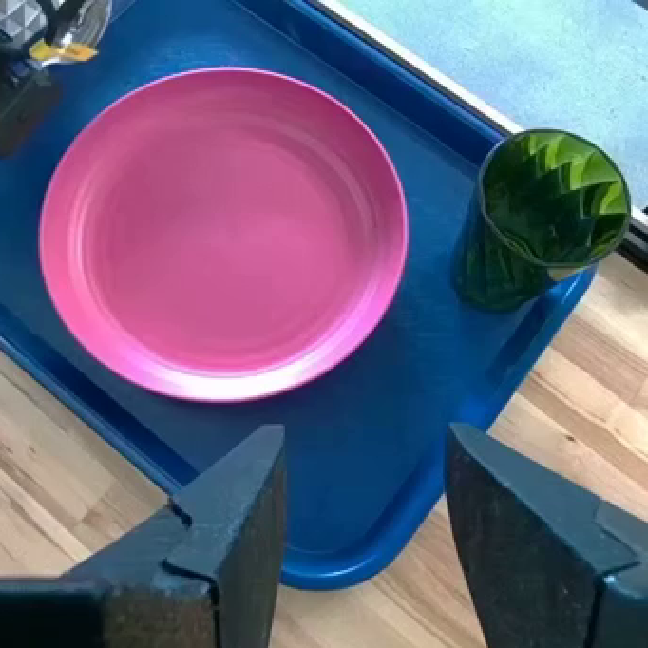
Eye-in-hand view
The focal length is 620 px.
If you had to nudge the green cup into the gripper's reach, which direction, left or right, in the camera frame would you nudge it? left
With x increasing rightward, is the step dx from the green cup to the image centre positive? no
